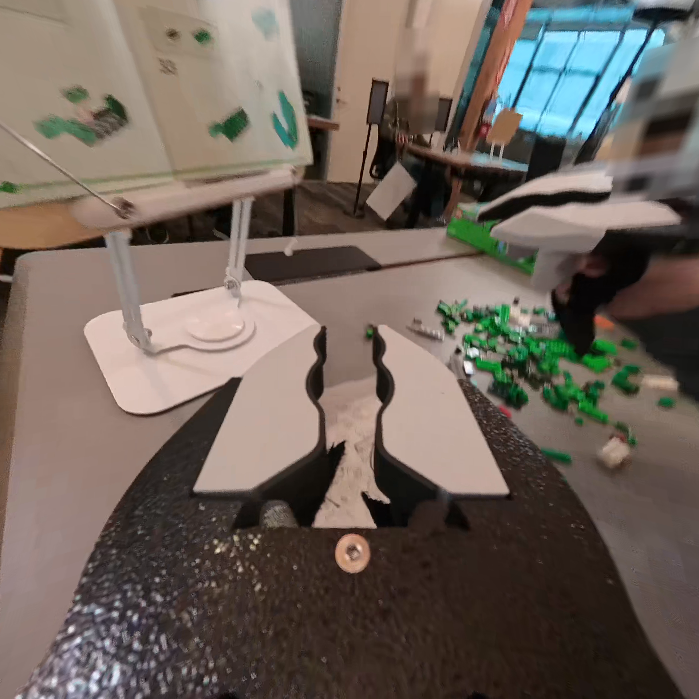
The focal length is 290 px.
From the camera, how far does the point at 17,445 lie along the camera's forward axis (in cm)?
21.7

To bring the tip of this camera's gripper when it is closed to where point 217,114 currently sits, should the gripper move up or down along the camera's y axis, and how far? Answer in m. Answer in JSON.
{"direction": "up", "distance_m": 0.167}

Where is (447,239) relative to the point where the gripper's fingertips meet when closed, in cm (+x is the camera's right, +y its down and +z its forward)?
(26.5, -28.9, 64.7)

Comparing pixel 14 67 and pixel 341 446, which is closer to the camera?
pixel 14 67

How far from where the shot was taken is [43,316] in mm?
318

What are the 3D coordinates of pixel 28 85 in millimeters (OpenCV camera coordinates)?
(-149, -123, 136)

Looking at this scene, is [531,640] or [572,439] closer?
[531,640]

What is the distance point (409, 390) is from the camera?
0.296ft

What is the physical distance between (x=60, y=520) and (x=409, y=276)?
21.41 inches

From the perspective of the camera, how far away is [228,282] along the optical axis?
385mm

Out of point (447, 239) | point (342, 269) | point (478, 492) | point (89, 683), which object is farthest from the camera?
point (447, 239)

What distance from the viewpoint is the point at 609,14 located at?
4.059 meters

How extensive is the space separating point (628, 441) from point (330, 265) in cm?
48.0

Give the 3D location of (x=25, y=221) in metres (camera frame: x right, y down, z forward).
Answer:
(-0.162, -0.064, 0.146)

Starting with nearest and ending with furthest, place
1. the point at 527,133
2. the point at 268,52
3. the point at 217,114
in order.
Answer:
the point at 217,114
the point at 268,52
the point at 527,133

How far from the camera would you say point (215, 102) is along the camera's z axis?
217 mm

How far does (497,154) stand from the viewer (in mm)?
2966

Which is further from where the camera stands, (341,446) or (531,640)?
(341,446)

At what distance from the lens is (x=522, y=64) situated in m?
4.882

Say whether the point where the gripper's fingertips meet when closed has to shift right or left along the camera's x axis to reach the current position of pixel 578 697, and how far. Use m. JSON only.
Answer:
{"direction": "right", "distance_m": 0.028}

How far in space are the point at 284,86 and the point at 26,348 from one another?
35.9 cm

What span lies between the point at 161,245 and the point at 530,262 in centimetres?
76.0

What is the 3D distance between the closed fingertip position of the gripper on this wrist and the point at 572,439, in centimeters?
32.0

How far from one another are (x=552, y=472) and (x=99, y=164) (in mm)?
248

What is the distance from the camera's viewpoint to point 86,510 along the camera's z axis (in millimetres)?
195

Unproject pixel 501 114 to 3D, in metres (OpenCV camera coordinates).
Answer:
(1.205, -1.864, 2.330)

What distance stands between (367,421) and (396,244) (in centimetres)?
53.3
